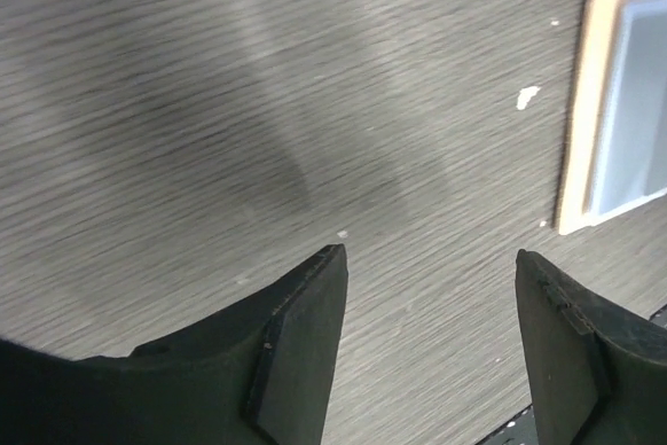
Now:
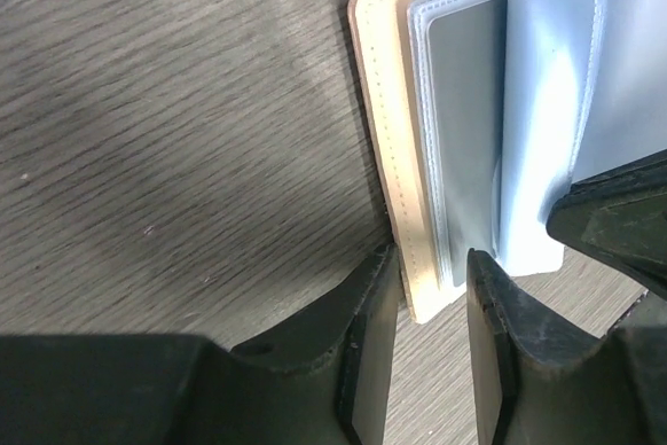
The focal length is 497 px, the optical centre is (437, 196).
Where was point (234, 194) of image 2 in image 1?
[421, 118]
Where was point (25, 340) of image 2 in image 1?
on the gripper
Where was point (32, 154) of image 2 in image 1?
[326, 63]
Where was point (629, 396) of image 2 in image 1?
on the gripper
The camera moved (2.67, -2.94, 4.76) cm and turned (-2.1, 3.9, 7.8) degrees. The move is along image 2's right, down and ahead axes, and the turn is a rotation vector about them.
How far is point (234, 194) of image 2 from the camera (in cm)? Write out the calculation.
Same point in image 1: (421, 118)
Lens distortion: small
Corrected for the turn = (421, 118) rotated by (2.1, -3.9, -7.8) degrees = (375, 104)
Disparity in x = 375 - 234 = 141 px
Pixels from centre = 375 - 437 = -62 px
Depth = (focal length * move right - pixels from centre * move ahead) / disparity = (497 * 2.67 - (-62) * 4.76) / 141 = (1326.99 - (-295.12)) / 141 = 1622.11 / 141 = 11.5 cm
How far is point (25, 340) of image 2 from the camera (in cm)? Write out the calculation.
Same point in image 1: it moves with the camera, so can't triangulate
Estimated depth: about 3.5 cm
